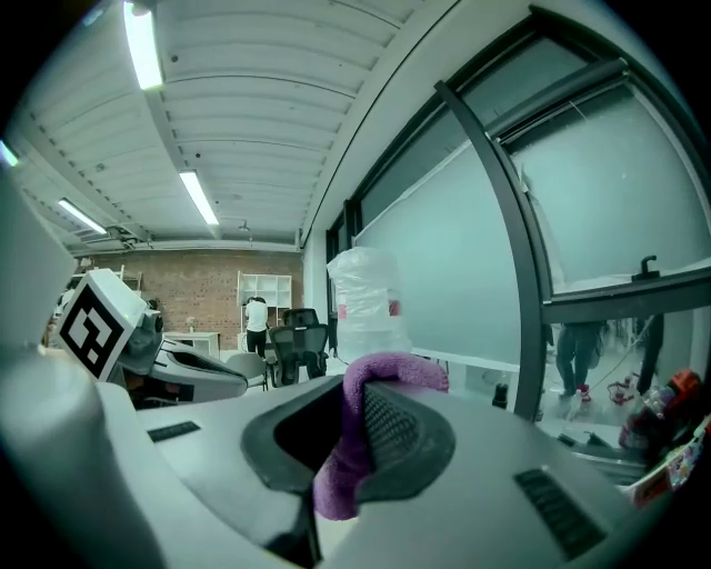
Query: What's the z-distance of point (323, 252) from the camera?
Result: Seen from the camera, point (323, 252) lies at a depth of 2.841 metres.
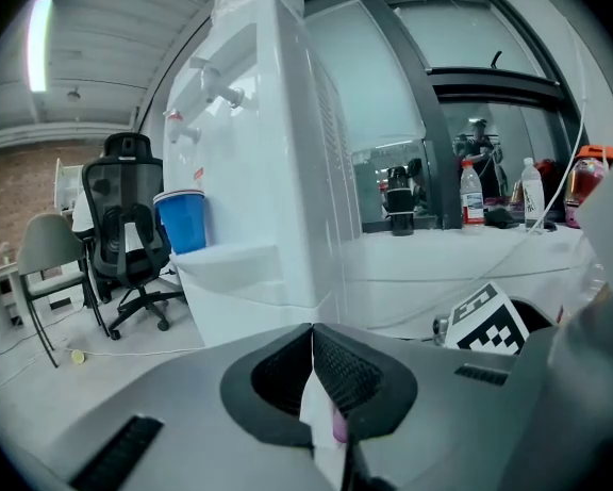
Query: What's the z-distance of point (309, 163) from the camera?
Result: Seen from the camera, point (309, 163) lies at a depth of 0.137 metres.
